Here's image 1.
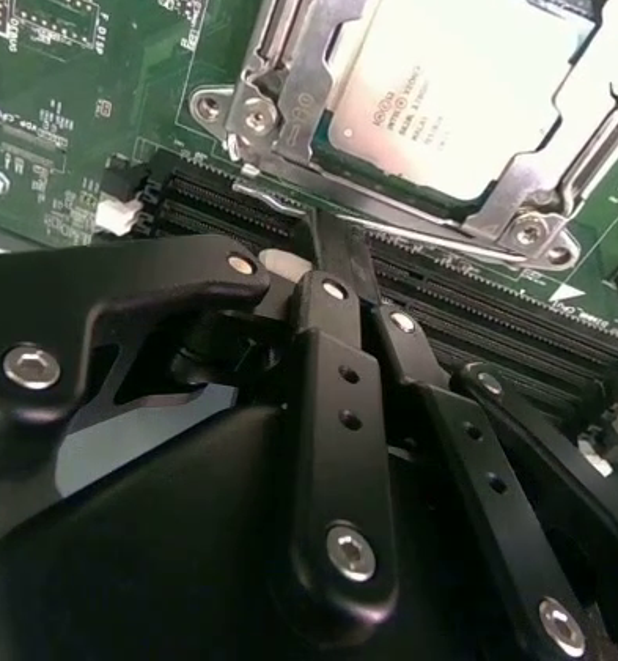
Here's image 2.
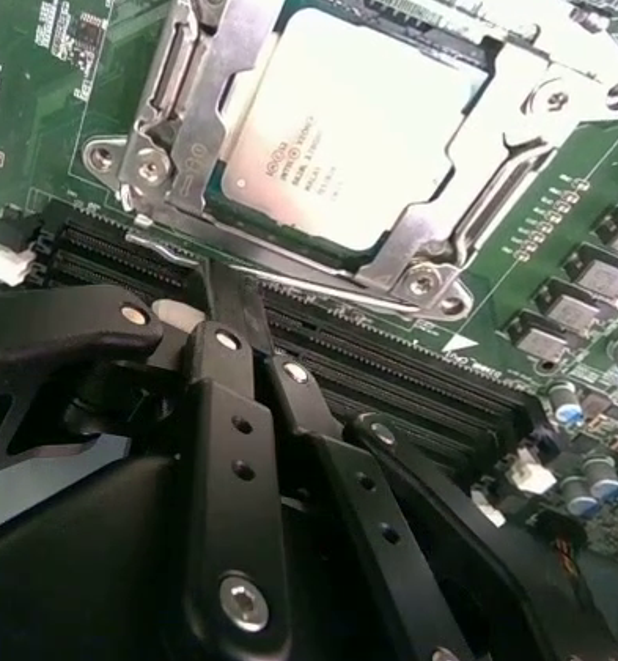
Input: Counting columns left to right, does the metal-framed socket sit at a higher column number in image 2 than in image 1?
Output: no
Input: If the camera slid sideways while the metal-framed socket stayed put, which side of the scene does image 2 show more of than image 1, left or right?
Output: right
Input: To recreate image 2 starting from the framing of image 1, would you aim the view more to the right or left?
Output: right
